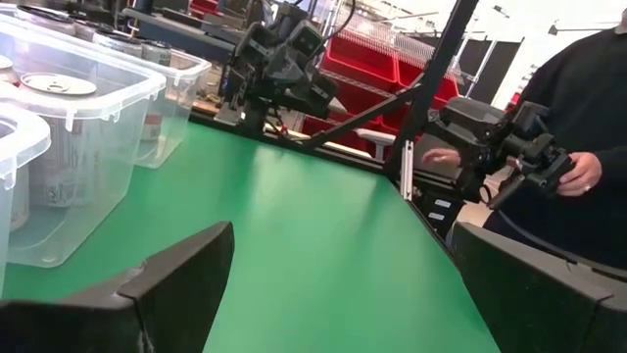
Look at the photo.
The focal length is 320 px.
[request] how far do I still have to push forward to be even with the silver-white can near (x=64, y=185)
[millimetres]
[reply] 110
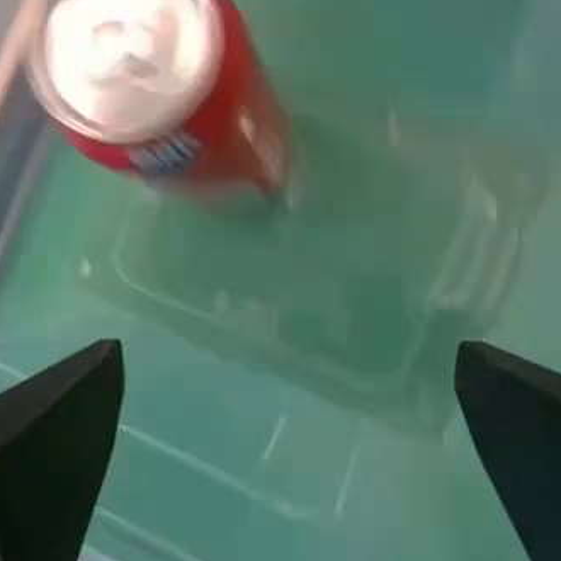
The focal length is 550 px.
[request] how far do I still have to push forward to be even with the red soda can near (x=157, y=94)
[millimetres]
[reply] 52
